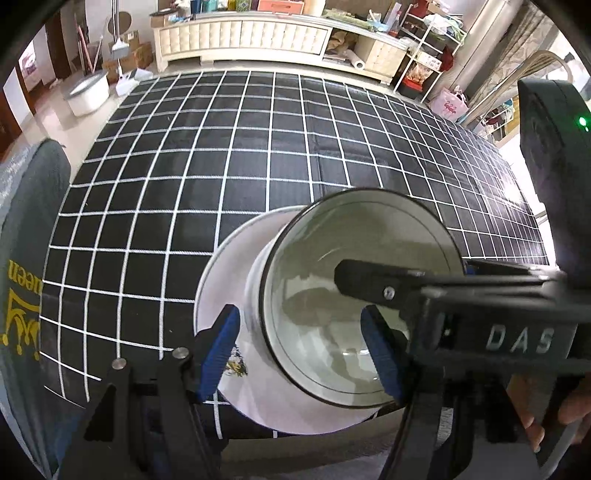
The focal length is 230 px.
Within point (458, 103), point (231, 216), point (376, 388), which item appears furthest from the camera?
point (458, 103)

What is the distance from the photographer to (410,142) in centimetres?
33.6

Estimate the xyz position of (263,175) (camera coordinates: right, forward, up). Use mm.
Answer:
(-38, 242, 79)

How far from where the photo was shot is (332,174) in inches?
10.32

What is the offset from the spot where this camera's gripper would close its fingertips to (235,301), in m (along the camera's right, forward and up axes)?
(-0.042, 0.016, -0.002)

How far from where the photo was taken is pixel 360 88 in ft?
1.259

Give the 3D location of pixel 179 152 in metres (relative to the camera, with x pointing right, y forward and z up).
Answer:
(-0.145, 0.234, 0.115)

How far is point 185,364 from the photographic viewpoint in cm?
6.7

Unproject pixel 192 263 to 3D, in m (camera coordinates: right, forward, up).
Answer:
(-0.095, 0.191, -0.015)

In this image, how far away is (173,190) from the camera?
21.4cm

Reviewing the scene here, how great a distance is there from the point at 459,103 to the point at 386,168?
169.3 cm

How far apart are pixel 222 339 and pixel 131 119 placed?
14.48 inches

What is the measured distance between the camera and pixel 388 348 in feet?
0.243

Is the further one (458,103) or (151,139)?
(458,103)

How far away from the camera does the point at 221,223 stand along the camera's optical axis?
0.692 feet

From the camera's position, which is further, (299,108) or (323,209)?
(299,108)

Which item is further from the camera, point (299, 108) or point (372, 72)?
point (372, 72)

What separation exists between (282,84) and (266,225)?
318 millimetres

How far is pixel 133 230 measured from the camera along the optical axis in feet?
0.616

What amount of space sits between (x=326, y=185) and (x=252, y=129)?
0.128 m

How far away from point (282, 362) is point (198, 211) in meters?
0.178

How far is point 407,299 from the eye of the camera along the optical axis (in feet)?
0.210

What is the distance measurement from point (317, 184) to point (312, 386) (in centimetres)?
21.3

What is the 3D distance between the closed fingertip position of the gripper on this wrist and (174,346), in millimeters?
120

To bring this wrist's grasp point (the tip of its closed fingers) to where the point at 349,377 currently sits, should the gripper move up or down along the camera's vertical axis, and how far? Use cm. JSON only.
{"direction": "down", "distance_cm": 2.9}

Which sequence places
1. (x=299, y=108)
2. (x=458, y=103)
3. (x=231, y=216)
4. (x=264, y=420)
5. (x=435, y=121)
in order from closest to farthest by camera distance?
(x=264, y=420), (x=231, y=216), (x=299, y=108), (x=435, y=121), (x=458, y=103)

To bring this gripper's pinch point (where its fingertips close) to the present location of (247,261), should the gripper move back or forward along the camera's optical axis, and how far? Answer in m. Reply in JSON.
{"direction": "forward", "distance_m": 0.028}
